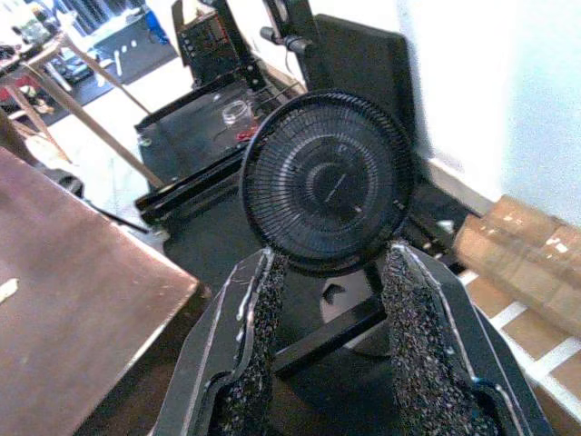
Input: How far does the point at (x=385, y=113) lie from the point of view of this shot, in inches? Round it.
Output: roughly 26 inches
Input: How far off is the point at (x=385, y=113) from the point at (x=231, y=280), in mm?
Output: roughly 634 millimetres
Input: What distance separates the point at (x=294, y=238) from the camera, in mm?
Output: roughly 670 millimetres
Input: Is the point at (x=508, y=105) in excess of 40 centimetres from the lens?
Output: yes
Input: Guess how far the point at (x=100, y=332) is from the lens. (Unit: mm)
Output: roughly 280 millimetres
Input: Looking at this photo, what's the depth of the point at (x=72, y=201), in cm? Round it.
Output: roughly 45 centimetres
